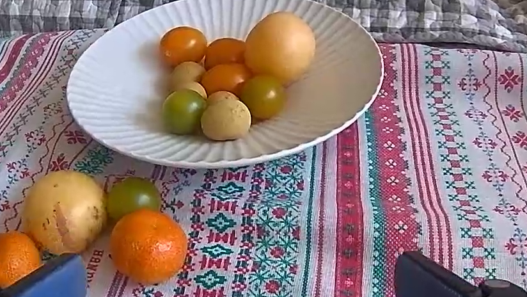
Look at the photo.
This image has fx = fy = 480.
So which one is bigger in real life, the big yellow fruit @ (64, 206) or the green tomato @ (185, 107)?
the big yellow fruit
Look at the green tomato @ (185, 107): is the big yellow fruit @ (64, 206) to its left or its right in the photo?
left
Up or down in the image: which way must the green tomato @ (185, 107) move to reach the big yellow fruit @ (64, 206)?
down
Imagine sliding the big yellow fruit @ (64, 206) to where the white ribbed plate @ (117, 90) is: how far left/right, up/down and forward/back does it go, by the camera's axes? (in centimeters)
0.6cm right, 7.0cm up, 8.7cm forward
